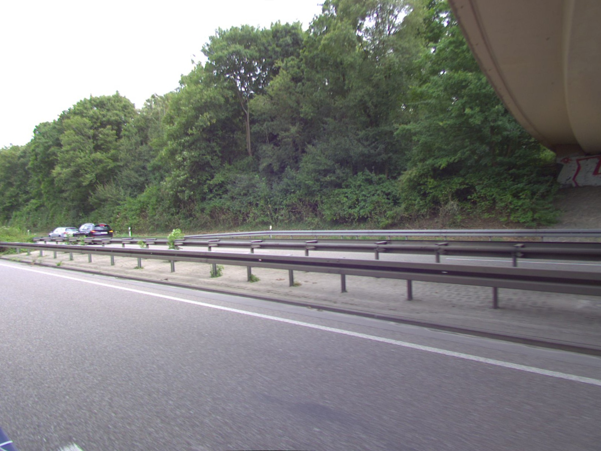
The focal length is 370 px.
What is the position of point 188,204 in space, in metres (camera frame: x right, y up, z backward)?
(-12.25, 2.28, -40.16)

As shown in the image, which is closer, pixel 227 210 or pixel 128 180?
pixel 227 210

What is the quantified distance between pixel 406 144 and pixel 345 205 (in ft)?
24.1

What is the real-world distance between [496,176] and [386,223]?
6591 millimetres

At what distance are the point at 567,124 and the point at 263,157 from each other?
24.1 meters

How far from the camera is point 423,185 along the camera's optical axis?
80.5ft

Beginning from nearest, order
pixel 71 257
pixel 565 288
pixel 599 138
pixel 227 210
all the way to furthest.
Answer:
pixel 565 288 < pixel 71 257 < pixel 599 138 < pixel 227 210

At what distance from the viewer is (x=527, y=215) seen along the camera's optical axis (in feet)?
67.2

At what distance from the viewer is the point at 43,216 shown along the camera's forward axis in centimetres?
6574

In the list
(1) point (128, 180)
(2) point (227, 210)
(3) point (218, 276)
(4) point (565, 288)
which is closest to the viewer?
(4) point (565, 288)

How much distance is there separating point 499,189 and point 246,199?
19543 millimetres

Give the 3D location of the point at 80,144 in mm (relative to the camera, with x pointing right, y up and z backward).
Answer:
(-31522, 11336, -51500)

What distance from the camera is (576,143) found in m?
23.3

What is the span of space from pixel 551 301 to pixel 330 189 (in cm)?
2248

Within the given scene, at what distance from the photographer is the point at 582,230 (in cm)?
1618

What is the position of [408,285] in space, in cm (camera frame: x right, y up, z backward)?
(217, -117, -777)

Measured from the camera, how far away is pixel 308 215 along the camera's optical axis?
96.8ft

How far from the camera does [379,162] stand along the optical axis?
26822 millimetres

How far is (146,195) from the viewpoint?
4379 centimetres

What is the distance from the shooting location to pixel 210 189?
3858 cm

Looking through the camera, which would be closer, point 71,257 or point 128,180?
point 71,257

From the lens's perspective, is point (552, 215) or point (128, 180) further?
point (128, 180)

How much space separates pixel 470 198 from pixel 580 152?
621 cm
